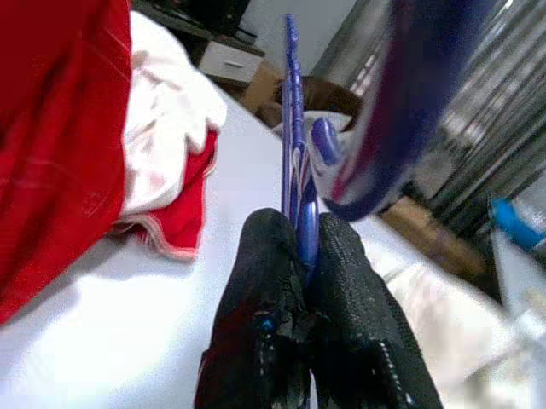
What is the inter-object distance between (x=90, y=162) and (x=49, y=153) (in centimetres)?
2.7

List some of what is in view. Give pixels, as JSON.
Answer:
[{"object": "thin blue hanger", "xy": [293, 170]}]

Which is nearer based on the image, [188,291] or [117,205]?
[117,205]

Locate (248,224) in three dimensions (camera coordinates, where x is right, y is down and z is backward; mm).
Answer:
(-6, 5, -80)

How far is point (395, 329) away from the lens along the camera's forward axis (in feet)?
0.195

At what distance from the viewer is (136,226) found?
344 mm

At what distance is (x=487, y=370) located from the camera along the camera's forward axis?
359 millimetres

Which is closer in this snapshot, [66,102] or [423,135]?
[423,135]

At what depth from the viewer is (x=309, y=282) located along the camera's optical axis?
0.235ft

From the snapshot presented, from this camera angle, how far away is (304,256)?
0.245 feet

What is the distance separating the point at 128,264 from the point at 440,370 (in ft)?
1.058

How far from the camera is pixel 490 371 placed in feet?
1.178

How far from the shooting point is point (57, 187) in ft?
0.662

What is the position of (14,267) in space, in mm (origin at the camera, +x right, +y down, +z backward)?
(-160, 42, -213)

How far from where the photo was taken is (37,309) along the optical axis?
0.248 metres

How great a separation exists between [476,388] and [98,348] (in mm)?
356

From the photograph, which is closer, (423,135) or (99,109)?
(423,135)

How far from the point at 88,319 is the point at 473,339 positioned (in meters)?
0.376
